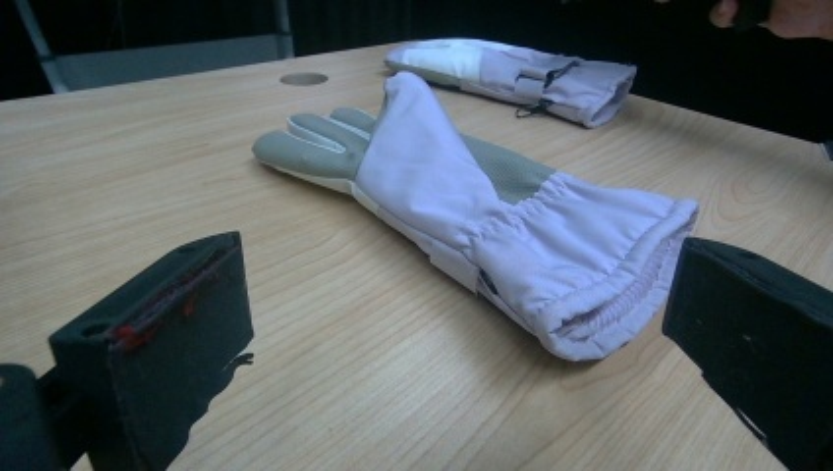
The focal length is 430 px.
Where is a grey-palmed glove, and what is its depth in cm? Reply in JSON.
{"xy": [570, 87], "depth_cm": 35.7}
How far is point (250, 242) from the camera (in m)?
0.211
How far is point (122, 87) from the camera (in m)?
0.403
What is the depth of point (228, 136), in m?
0.317
